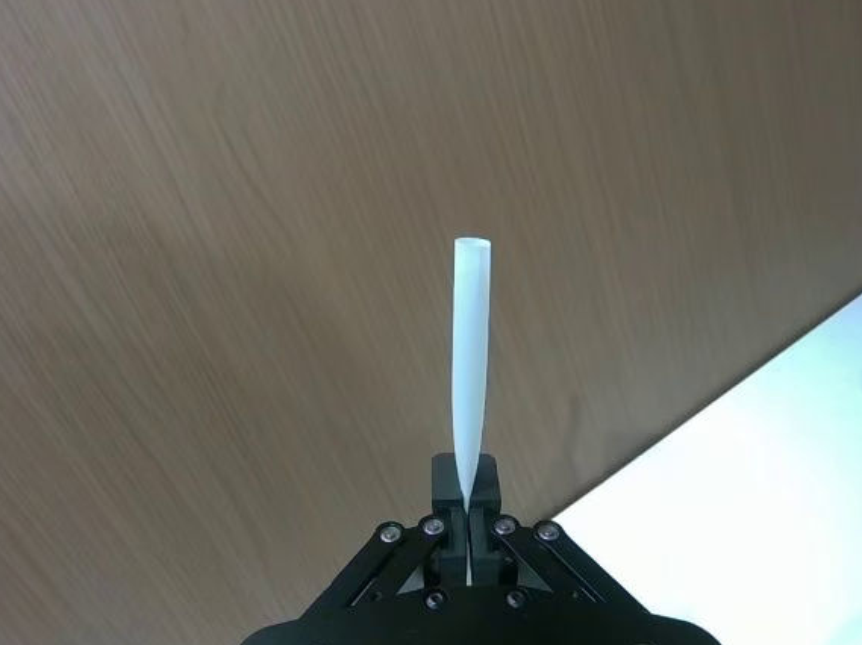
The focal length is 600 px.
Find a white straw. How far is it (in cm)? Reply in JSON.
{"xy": [470, 283], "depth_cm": 15.6}
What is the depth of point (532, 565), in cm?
14.4
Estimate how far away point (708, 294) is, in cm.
53.7
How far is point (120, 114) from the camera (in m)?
0.311
